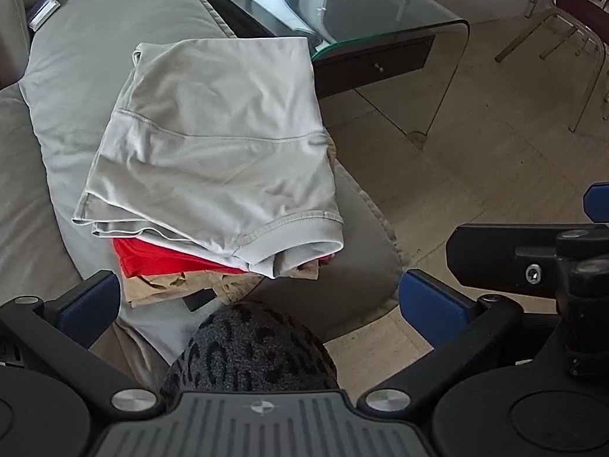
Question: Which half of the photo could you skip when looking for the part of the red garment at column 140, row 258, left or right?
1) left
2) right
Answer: 2)

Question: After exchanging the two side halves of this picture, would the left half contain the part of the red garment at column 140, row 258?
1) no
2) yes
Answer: 1)

